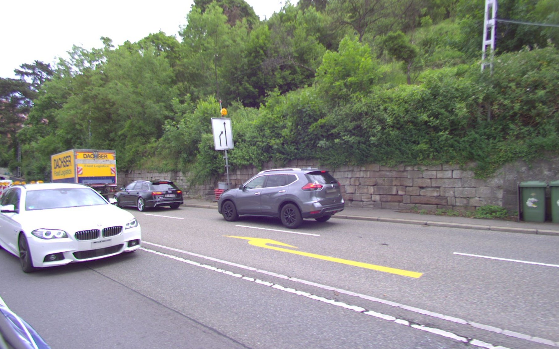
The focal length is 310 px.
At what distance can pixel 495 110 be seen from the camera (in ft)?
31.6

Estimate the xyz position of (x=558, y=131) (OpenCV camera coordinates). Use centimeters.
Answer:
(738, -110, 840)

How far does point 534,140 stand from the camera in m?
8.84

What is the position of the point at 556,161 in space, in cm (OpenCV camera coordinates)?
(746, -33, 854)

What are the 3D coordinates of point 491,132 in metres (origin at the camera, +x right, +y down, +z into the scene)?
(6.42, -1.24, 9.58)

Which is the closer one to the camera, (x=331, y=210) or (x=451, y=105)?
(x=331, y=210)

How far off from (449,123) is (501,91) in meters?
1.74

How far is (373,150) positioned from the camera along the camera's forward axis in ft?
38.0

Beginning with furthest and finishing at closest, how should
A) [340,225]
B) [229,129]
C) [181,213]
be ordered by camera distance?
[229,129]
[181,213]
[340,225]

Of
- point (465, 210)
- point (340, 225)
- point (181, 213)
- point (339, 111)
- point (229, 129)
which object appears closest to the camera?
point (340, 225)

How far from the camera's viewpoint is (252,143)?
15.2m

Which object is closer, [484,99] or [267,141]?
[484,99]

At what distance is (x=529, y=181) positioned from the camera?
339 inches

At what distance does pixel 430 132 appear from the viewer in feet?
34.8

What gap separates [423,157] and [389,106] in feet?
8.08

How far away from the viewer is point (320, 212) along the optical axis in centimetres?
828

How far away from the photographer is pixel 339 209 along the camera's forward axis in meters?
8.71

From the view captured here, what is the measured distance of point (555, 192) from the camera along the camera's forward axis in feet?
26.3

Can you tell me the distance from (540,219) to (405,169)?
383 cm

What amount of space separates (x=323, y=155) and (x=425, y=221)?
5.05 m

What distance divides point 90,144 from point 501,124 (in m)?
33.0

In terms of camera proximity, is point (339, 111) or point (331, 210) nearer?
point (331, 210)

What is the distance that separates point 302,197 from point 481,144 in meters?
5.76
